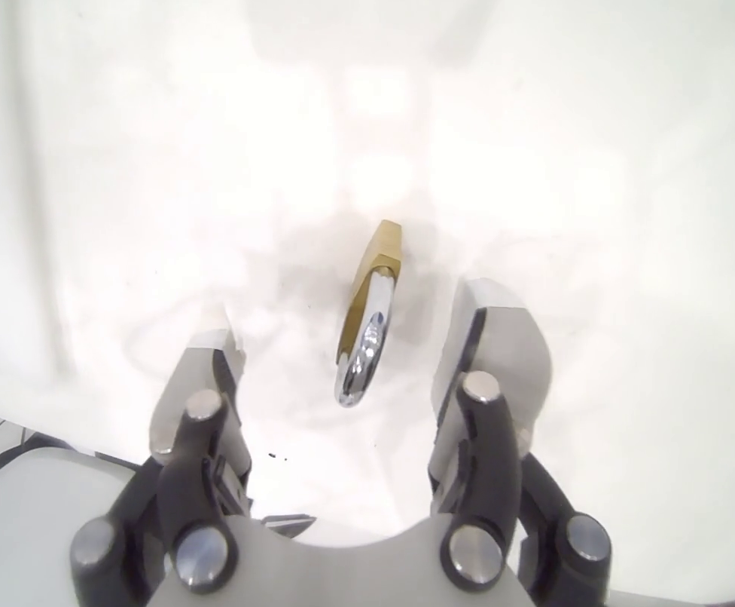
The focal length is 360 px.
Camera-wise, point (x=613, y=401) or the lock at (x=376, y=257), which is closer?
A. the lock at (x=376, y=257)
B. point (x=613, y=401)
A. the lock at (x=376, y=257)
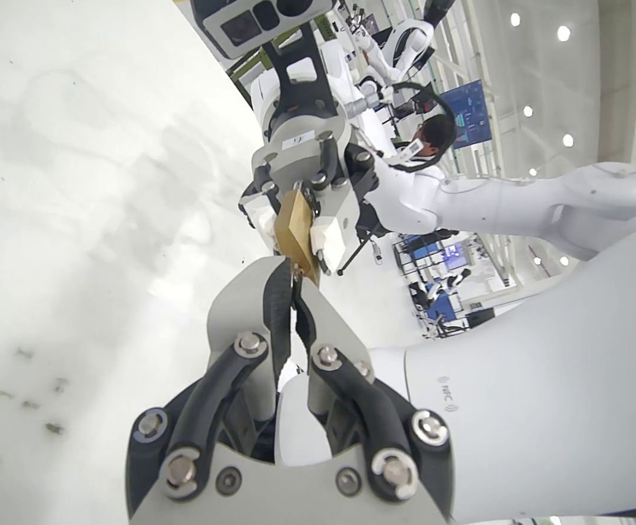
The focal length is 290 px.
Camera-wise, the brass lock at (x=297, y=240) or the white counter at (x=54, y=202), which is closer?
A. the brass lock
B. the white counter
A. the brass lock
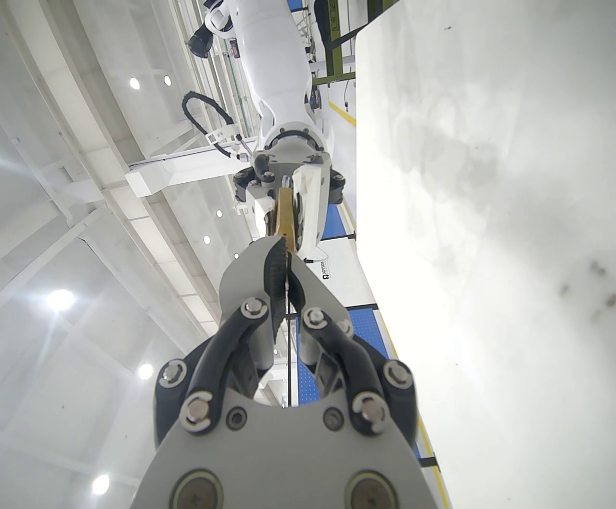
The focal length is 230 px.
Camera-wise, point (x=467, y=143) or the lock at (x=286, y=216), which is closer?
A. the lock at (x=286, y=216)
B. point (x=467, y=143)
A. the lock at (x=286, y=216)
